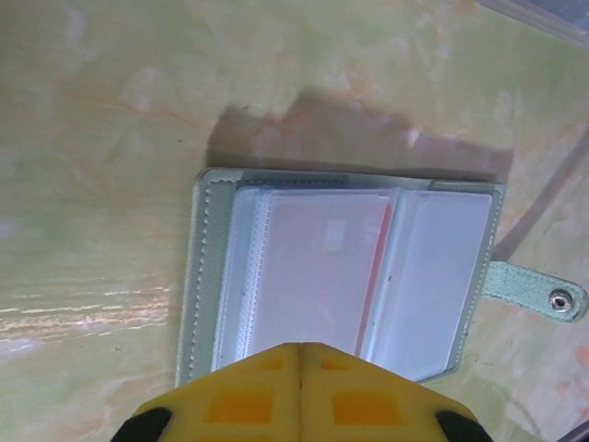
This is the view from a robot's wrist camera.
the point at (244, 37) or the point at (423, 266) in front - the point at (244, 37)
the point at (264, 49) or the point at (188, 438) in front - the point at (188, 438)
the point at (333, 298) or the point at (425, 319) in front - the point at (333, 298)
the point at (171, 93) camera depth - 11.3 cm
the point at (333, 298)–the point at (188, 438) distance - 10.2 cm
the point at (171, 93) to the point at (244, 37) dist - 2.7 cm
